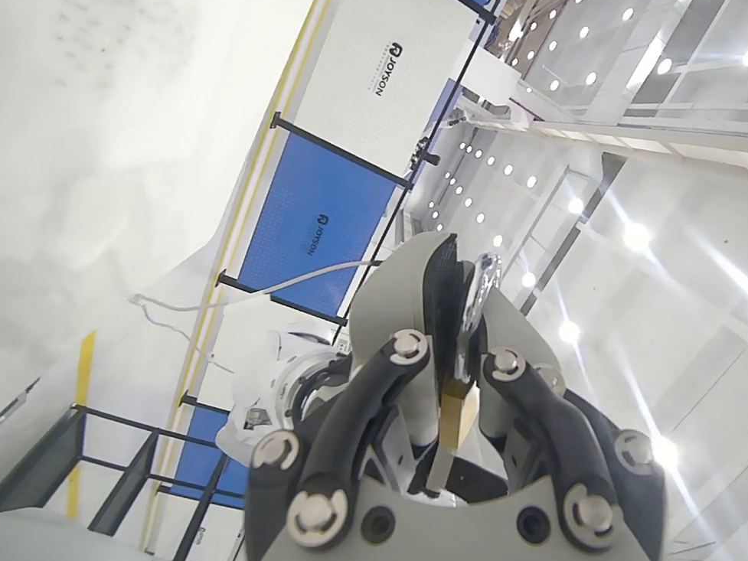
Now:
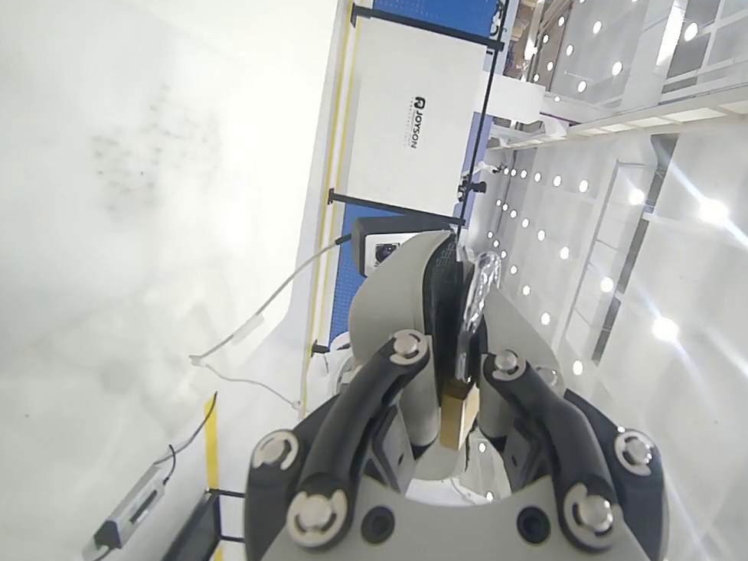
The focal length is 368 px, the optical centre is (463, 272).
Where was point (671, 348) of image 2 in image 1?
[570, 350]
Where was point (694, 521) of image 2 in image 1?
hidden
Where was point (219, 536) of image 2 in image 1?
[79, 456]
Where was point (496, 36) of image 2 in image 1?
[490, 7]
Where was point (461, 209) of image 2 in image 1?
[411, 174]
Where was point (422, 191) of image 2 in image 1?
[376, 143]
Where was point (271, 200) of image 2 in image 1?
[228, 114]
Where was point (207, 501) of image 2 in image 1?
[71, 417]
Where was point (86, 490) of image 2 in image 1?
out of view
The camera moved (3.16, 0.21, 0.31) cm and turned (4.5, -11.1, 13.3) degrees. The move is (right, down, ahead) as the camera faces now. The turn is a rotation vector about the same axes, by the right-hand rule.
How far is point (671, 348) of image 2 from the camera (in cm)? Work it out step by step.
Same point in image 1: (570, 350)
Lens distortion: small
Without the rotation = (570, 350) rotated by (-4.5, 11.1, -13.3) degrees = (676, 350)
Parallax in x = 676 - 671 = 5 px, too small to triangulate
Estimated depth: about 460.8 cm
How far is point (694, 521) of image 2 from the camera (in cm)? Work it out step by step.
Same point in image 1: hidden, so can't triangulate
Estimated depth: about 419.2 cm
